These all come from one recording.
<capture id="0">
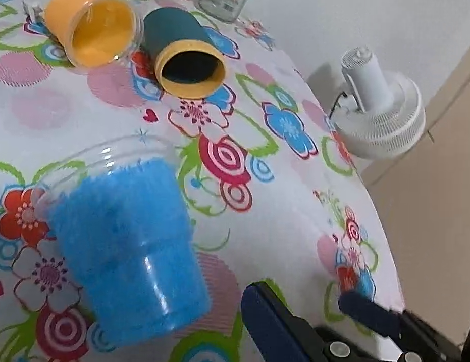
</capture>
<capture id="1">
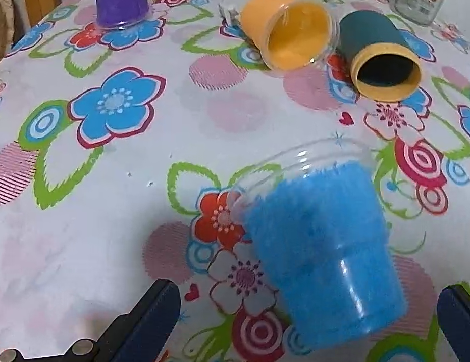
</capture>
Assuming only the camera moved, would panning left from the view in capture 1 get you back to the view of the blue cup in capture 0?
No
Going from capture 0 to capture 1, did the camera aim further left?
Yes
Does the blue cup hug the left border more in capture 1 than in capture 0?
No
